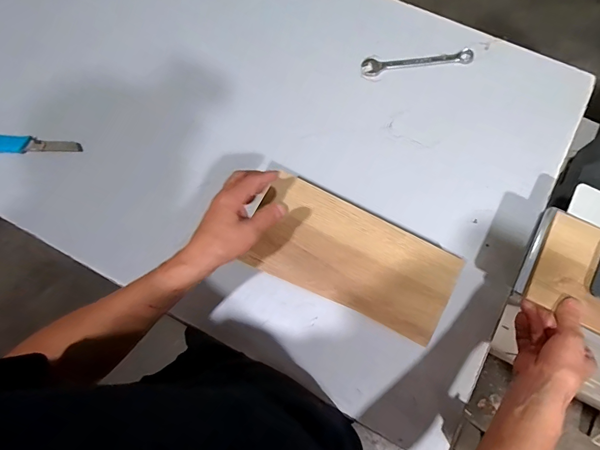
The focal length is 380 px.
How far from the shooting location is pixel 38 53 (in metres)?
0.903

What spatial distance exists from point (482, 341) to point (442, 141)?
337mm

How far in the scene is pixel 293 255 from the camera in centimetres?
55.1

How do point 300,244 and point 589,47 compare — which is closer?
point 300,244

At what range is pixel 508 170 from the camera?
0.620 metres

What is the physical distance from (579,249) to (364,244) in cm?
28.1

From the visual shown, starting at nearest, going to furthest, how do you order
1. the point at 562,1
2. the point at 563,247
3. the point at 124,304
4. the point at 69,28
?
the point at 124,304 → the point at 563,247 → the point at 69,28 → the point at 562,1

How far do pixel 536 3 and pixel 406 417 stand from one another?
202.8 cm

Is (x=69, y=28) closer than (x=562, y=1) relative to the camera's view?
Yes

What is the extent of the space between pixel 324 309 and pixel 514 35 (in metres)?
1.944

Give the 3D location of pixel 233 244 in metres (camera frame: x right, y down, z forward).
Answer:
(-0.076, 0.023, 0.444)

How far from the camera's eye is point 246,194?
46.6cm

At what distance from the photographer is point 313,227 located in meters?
0.556

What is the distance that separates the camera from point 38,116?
105.4 cm

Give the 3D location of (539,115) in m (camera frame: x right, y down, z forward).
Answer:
(0.412, -0.188, 0.631)

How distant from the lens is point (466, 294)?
0.577 metres

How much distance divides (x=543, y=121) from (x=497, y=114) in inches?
3.00

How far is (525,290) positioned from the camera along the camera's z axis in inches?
19.00

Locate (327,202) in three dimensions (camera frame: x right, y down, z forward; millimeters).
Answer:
(42, -33, 560)

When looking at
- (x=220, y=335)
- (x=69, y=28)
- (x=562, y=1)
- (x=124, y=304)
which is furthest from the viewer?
(x=562, y=1)

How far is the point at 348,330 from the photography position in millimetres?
587

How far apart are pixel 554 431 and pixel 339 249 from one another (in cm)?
31.9

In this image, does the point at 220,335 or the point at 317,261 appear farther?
the point at 220,335
